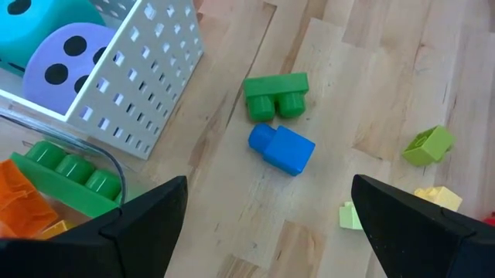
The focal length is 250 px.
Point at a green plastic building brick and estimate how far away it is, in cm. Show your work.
Position in the image: (431, 143)
Edge pixels: (414, 164), (445, 128)
Size in pixels = √((445 − 414)² + (164 − 128)²) = 48 px
True size ≈ 4.4 cm
Distance from the camera = focal length × true size ÷ size in pixels = 250 × 4.4 ÷ 48 = 22.9 cm
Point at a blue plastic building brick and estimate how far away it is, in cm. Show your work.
Position in the image: (286, 149)
Edge pixels: (251, 131), (307, 161)
Size in pixels = √((307 − 251)² + (161 − 131)²) = 64 px
True size ≈ 5.9 cm
Distance from the camera = focal length × true size ÷ size in pixels = 250 × 5.9 ÷ 64 = 23.0 cm
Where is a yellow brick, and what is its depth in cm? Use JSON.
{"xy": [438, 195], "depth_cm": 22.2}
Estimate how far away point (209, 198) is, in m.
0.247
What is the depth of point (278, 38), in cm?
29.5
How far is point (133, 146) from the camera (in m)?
0.217
